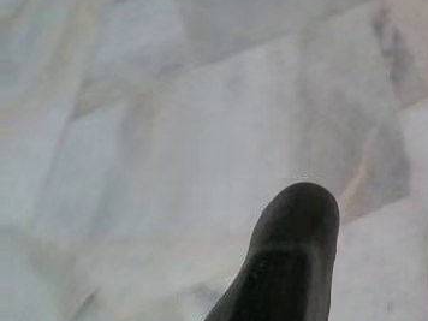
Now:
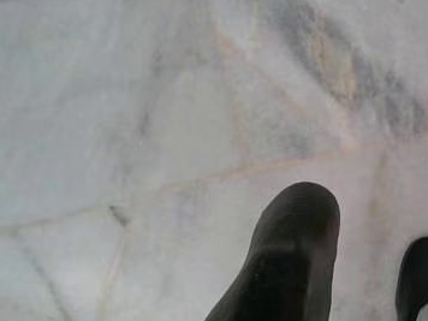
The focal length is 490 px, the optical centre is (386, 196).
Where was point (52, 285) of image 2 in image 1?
out of view
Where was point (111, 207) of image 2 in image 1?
out of view
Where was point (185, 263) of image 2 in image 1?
out of view
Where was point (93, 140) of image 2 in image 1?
out of view
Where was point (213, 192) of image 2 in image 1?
out of view
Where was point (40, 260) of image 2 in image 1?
out of view
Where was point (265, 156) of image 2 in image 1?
out of view
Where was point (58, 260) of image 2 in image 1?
out of view
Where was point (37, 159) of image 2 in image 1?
out of view
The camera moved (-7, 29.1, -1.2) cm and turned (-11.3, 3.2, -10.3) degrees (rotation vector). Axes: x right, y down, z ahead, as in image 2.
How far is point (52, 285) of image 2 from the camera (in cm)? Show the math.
Same point in image 1: out of view, so can't triangulate
Depth ≈ 65.7 cm
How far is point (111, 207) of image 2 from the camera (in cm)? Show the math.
Same point in image 1: out of view, so can't triangulate
Depth ≈ 66.3 cm
